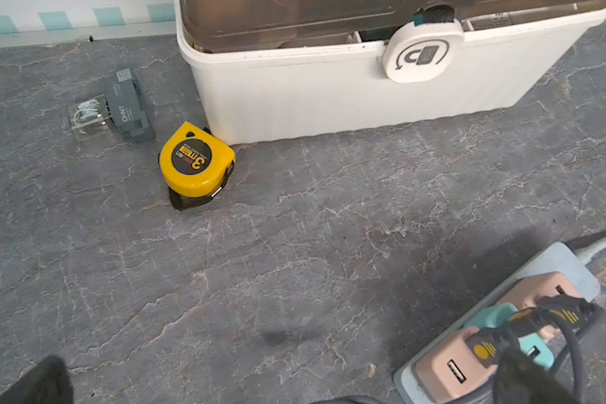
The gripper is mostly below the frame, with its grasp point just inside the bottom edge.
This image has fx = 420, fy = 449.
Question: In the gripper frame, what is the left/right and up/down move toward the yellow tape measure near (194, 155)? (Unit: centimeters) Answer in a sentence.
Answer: Aligning the claw with the yellow tape measure near (194, 155) in gripper coordinates takes 7.2 cm left and 8.4 cm down.

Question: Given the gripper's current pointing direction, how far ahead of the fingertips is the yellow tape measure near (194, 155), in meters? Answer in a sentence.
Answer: The yellow tape measure near (194, 155) lies ahead of the gripper tips, along the gripper axis, by 0.260 m.

